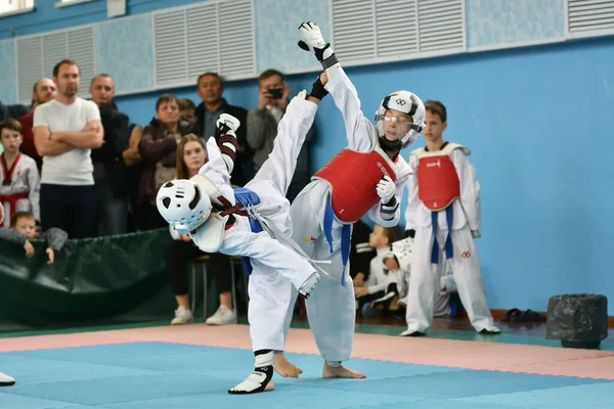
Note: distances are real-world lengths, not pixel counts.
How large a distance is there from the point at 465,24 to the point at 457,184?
7.84 ft

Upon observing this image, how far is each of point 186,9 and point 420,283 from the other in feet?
22.6

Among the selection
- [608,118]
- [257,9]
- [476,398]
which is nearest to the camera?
[476,398]

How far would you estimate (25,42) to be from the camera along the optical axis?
21235 mm

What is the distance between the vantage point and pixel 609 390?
25.5ft

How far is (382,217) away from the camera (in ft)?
28.8

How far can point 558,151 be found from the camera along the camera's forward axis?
13723mm

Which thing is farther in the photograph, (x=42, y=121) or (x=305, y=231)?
(x=42, y=121)

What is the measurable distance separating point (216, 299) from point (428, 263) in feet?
11.6

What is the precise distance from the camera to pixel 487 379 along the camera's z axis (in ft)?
28.0

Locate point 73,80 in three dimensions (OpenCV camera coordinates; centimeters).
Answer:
(-201, -107, 1383)

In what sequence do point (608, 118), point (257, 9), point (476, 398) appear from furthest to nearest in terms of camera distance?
1. point (257, 9)
2. point (608, 118)
3. point (476, 398)

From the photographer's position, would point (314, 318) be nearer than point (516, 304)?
Yes

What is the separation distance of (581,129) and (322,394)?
6.17 metres

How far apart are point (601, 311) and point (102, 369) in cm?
339

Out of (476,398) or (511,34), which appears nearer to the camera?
(476,398)

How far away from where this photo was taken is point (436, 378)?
867 centimetres

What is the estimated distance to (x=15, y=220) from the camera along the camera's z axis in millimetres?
14219

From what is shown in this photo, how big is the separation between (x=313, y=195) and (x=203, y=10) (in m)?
9.66

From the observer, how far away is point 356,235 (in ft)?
50.7

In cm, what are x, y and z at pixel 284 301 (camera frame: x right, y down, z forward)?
(-11, 49, 815)

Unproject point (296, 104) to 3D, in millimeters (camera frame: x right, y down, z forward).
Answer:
(-58, -541, 8716)

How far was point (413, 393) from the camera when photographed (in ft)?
25.9
